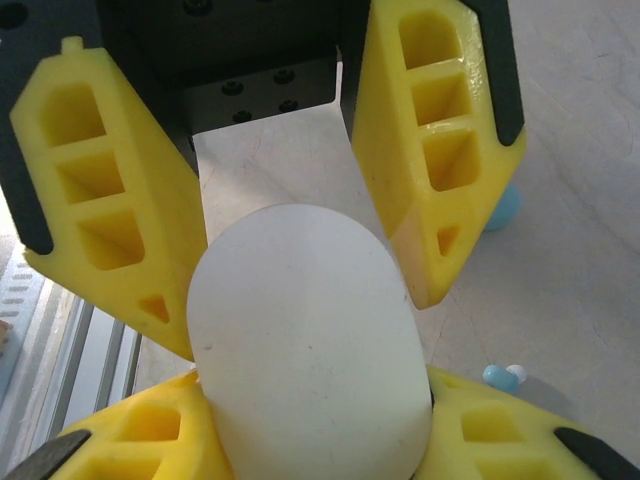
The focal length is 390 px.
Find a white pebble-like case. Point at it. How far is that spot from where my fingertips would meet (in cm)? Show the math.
Where the fingertips would meet: pixel (321, 389), depth ≈ 9.3 cm
White pebble-like case: pixel (305, 340), depth ≈ 6.7 cm
Ahead = object depth − fingertip depth = 6.7 − 9.3 = -2.6 cm
Right of the fingertips ≈ -0.3 cm
Down from the fingertips ≈ -1.8 cm
Total distance = √(ahead² + right² + down²) = √((-2.6)² + (-0.3)² + (-1.8)²) = 3.2 cm
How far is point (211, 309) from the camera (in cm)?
6.8
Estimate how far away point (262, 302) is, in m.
0.067
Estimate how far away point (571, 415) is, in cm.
24.9
